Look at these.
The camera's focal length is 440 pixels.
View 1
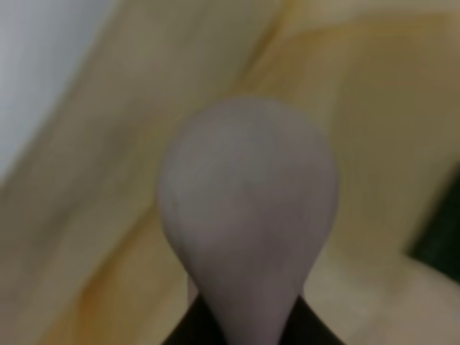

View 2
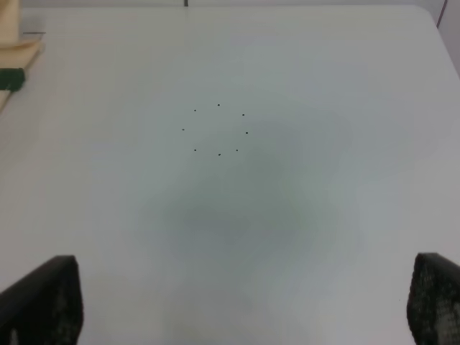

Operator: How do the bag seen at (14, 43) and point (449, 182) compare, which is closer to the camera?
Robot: point (449, 182)
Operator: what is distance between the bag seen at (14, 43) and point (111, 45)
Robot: roughly 131 millimetres
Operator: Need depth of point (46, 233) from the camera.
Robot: roughly 431 millimetres
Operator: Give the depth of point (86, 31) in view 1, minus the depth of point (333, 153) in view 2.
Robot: -349 millimetres
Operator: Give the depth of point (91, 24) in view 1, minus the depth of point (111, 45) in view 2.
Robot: -507 millimetres
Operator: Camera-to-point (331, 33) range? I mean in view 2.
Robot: roughly 677 millimetres
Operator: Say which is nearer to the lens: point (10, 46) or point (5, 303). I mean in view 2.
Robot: point (5, 303)
